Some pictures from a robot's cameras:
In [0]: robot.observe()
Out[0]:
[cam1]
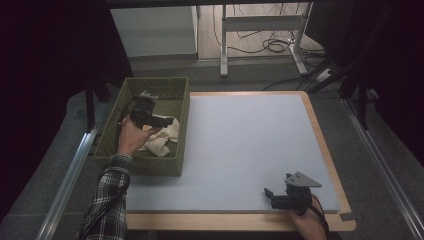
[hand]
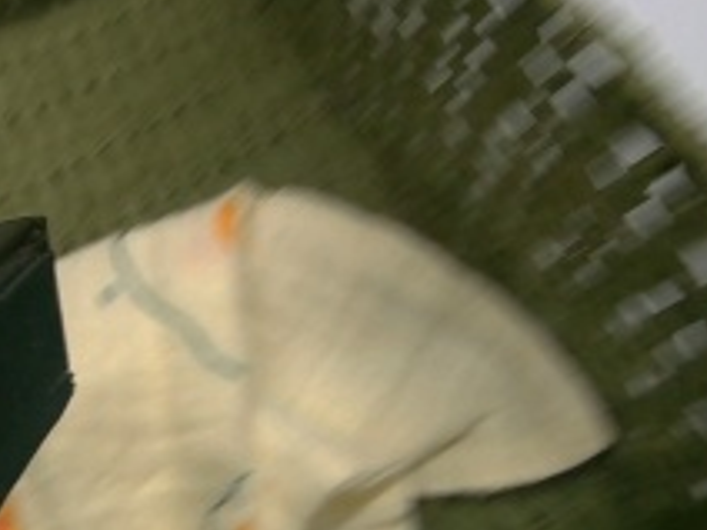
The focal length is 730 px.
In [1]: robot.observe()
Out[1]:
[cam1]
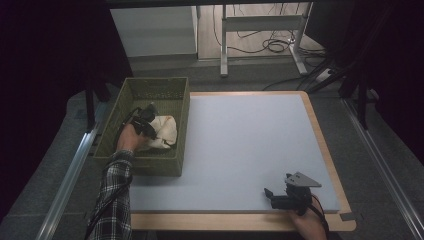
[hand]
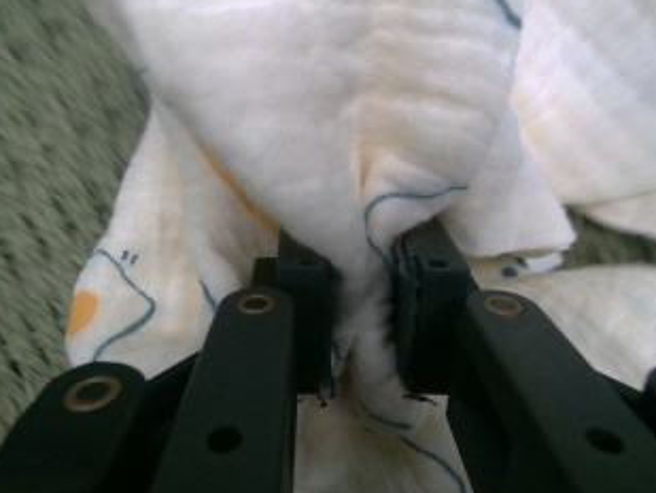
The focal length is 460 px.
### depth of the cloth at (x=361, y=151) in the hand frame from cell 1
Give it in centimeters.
8.8 cm

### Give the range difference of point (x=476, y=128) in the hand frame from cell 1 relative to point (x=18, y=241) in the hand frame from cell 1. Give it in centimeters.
-3.7 cm

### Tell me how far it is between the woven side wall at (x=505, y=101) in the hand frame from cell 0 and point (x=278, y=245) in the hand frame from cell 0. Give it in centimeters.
7.5 cm

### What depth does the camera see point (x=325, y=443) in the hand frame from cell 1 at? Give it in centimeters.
9.7 cm

